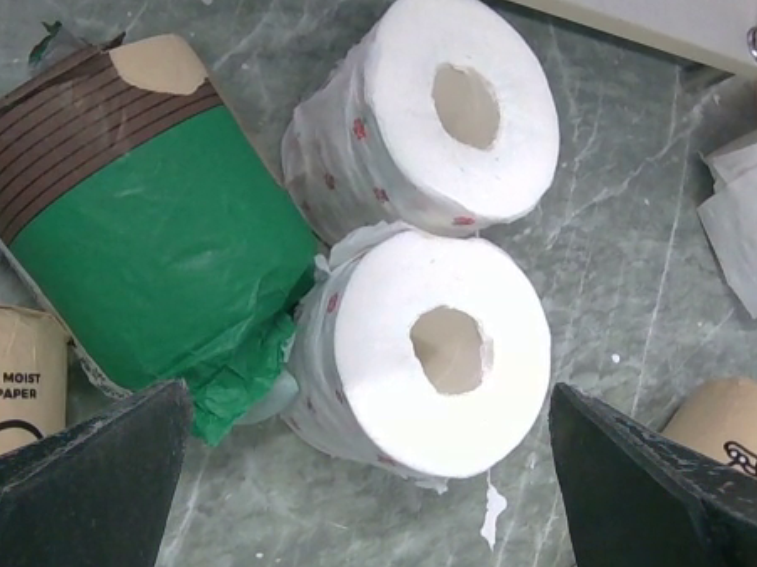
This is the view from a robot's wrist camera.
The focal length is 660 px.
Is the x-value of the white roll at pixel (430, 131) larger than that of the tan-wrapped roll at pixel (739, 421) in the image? no
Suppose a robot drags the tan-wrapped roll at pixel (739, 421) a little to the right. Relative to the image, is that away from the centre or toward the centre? away from the centre
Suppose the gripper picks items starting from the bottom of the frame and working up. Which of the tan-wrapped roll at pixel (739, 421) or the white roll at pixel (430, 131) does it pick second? the white roll
